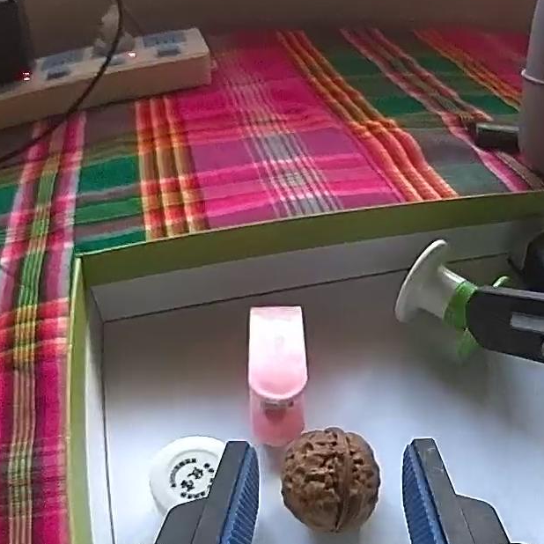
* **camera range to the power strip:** 341mm
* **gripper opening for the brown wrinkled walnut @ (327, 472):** 27mm
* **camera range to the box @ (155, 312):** 205mm
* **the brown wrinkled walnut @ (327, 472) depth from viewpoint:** 140mm
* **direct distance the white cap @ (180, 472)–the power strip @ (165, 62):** 308mm
